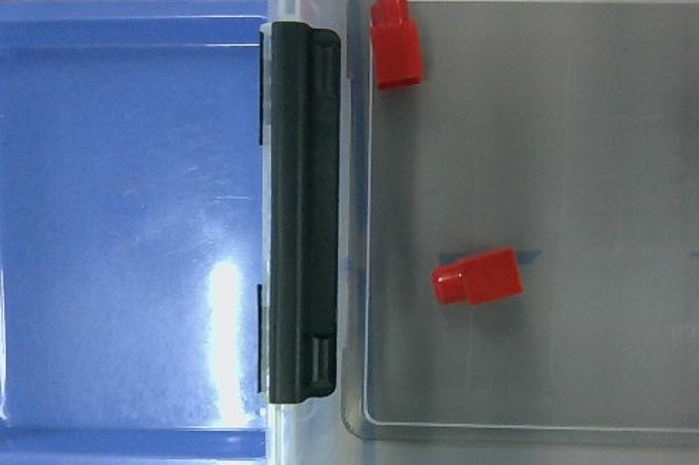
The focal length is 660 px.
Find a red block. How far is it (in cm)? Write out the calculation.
Location: (482, 277)
Endpoints: (436, 289), (517, 269)
Apparent size = sqrt((517 - 436)^2 + (289 - 269)^2) = 83 px
Real size: about 5.6 cm
Depth = focal length * real size / apparent size = 660 * 5.6 / 83 = 44.5 cm
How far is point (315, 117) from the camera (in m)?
0.314
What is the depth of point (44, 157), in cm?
48.6
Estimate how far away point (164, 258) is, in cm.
48.8
